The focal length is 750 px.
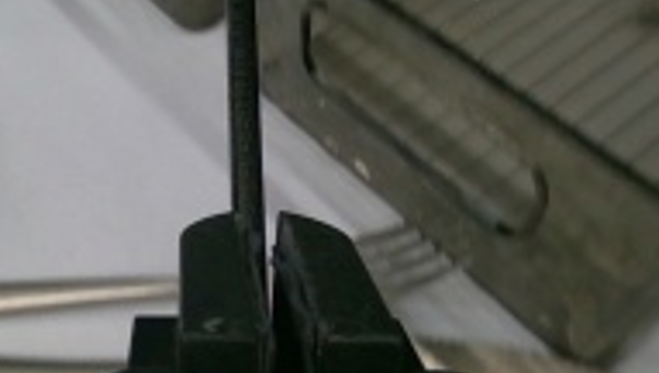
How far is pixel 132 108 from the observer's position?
0.266 metres

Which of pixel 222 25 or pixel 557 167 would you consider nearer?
pixel 557 167

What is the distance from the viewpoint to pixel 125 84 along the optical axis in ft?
0.894

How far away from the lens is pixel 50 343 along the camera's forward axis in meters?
0.211

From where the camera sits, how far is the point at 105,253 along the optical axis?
23.1 centimetres

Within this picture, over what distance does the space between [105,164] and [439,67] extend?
0.123m

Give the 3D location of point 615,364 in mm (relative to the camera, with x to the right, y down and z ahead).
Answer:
(74, 48, 215)

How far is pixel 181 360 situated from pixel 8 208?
19.2cm

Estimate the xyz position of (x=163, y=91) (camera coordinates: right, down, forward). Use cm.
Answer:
(-6.1, -3.5, 27.1)

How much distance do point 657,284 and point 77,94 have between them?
0.641 feet

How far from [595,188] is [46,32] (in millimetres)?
214

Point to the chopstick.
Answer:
(243, 63)

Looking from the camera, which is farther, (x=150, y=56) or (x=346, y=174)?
(x=150, y=56)

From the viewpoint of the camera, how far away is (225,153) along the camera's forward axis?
25.5 cm

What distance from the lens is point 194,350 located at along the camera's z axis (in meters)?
0.072

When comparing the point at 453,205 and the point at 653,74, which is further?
the point at 653,74

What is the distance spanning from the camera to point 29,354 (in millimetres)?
208

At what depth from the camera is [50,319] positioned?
21.5 cm
